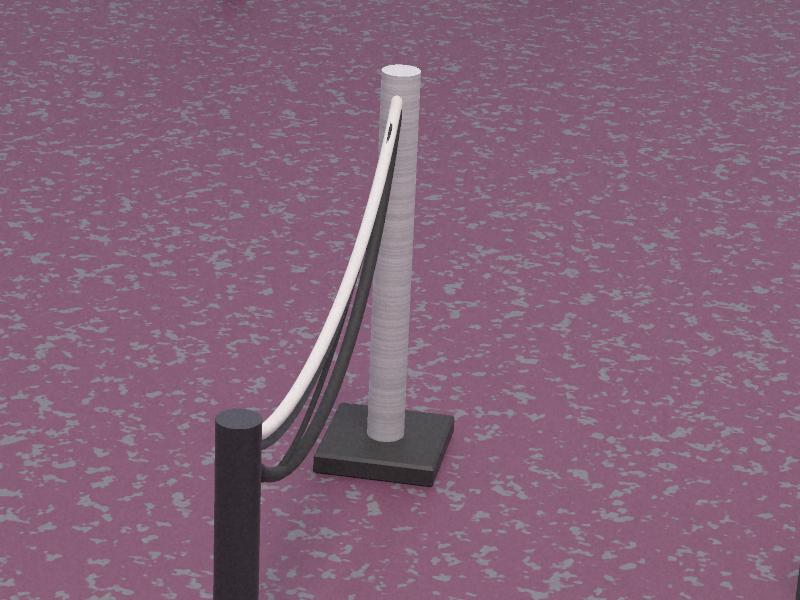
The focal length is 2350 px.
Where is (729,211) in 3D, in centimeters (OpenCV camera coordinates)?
(28.3, -7.6, 201.8)

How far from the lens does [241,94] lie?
225.8 centimetres

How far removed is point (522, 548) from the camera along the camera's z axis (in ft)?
4.77

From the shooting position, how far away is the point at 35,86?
88.74 inches

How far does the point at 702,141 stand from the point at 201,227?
1.706 ft

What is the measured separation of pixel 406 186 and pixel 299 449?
27.0 cm

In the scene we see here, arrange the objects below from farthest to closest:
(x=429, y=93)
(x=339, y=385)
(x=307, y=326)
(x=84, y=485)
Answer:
(x=429, y=93)
(x=307, y=326)
(x=84, y=485)
(x=339, y=385)

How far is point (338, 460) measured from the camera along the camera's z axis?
1527mm

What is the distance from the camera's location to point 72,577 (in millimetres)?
1399

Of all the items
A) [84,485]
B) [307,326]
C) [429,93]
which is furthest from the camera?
[429,93]

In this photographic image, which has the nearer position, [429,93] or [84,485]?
[84,485]

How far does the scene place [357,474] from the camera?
1.53 meters

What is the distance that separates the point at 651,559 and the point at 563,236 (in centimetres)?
54.2

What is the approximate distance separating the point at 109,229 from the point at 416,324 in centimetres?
30.3

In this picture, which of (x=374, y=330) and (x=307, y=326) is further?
(x=307, y=326)

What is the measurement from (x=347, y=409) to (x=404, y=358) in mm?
80

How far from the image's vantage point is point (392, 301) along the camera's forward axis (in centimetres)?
151.0

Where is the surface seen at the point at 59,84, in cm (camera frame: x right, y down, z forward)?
(-32.8, -20.8, 226.3)

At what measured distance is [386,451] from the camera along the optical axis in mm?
1536

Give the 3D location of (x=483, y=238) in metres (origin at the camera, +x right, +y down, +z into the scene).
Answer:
(0.069, -0.051, 1.935)

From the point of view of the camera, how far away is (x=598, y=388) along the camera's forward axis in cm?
167.5

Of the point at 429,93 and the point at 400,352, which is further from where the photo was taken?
the point at 429,93

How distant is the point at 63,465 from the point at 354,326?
0.26 m
